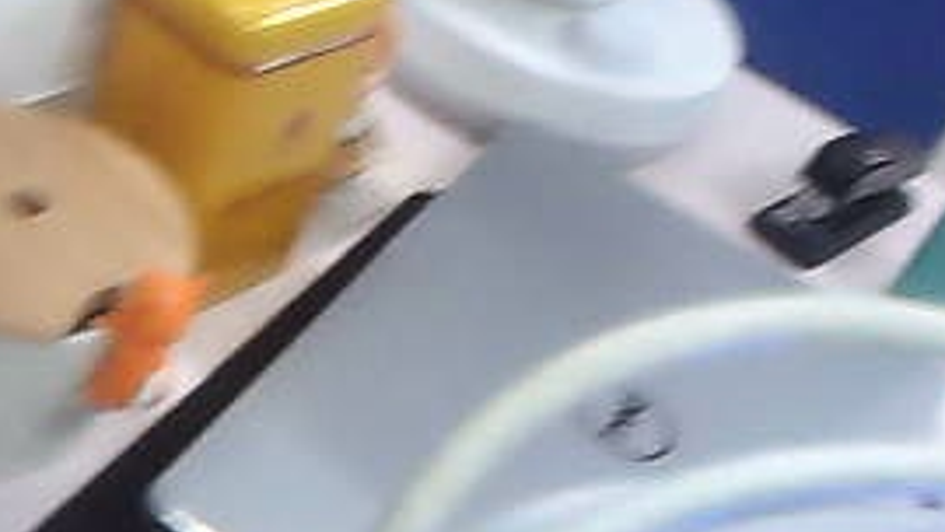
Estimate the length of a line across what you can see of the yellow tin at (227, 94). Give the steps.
Actual size ≈ 9.8 cm
Endpoints: (96, 52), (349, 133)
Size in the image = sqrt((349 - 96)^2 + (133 - 52)^2) = 266 px
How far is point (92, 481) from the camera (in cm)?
50.5
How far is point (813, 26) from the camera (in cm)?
219.8
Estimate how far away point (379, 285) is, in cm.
59.9
